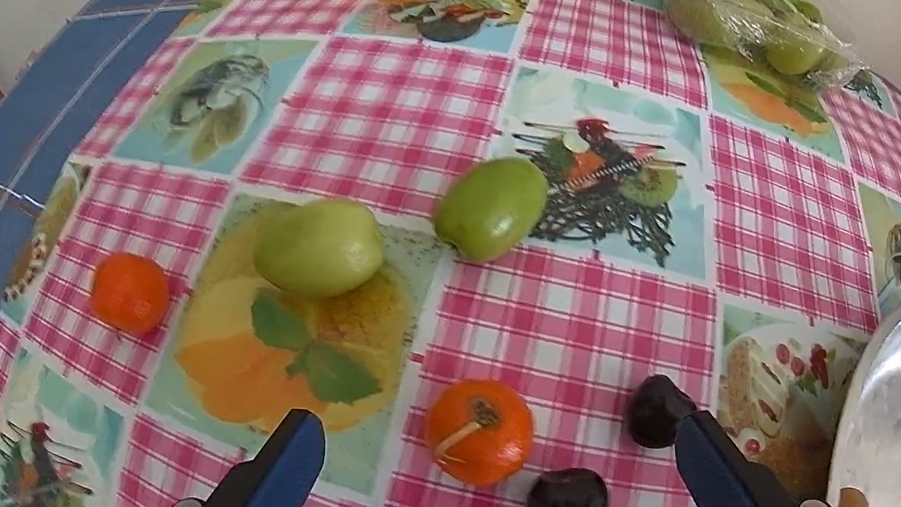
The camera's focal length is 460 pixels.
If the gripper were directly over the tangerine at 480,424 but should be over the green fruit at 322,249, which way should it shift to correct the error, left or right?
left
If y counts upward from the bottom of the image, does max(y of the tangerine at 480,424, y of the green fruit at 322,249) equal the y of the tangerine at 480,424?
no
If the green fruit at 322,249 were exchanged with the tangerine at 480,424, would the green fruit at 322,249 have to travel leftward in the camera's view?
no
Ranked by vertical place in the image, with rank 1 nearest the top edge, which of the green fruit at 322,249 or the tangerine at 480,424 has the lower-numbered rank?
the green fruit
